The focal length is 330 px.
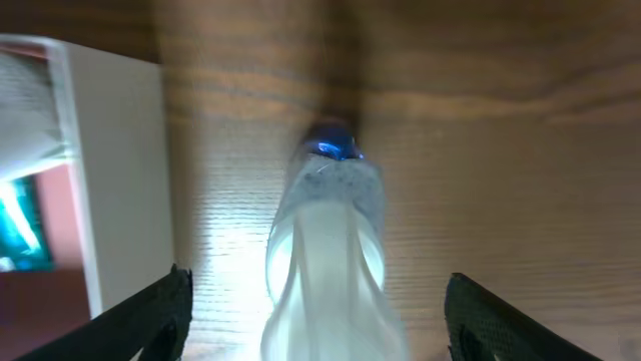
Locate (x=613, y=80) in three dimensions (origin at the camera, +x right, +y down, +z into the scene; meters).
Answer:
(0.206, -0.068, 0.224)

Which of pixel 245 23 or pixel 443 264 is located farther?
pixel 443 264

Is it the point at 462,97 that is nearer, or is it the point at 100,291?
the point at 100,291

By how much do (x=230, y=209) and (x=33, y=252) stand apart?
150mm

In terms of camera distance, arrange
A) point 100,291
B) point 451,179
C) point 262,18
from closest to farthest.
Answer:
point 100,291
point 262,18
point 451,179

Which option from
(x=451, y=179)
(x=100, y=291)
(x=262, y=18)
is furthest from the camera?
(x=451, y=179)

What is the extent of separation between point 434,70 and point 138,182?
20.1 centimetres

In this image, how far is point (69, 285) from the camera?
0.244 metres

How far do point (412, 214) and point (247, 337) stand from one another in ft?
0.535

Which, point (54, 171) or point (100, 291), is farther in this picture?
point (54, 171)

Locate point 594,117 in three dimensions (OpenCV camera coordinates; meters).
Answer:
(0.198, -0.044, 0.229)

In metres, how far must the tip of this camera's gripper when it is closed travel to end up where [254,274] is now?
0.165

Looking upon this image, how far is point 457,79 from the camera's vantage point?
0.724 feet

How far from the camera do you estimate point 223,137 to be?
0.224 m

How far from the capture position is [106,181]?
0.516ft

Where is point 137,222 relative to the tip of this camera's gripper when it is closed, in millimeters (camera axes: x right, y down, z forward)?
(-105, -10, 94)

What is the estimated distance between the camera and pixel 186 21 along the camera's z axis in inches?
8.15

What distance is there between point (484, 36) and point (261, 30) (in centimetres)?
14.7

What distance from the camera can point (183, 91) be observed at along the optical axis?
217 mm

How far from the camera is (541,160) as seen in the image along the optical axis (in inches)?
9.27

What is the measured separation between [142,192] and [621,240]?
1.147ft

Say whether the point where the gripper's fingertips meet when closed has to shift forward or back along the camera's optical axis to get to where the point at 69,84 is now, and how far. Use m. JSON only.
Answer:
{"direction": "forward", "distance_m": 0.037}

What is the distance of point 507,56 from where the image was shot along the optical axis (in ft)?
0.716

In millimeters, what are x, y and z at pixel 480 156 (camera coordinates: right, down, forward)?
(117, -16, 233)

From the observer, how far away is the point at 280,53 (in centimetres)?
21.3

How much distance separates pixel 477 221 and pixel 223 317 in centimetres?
21.0

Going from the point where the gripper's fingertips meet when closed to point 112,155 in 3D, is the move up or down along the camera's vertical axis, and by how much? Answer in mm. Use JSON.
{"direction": "up", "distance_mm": 47}
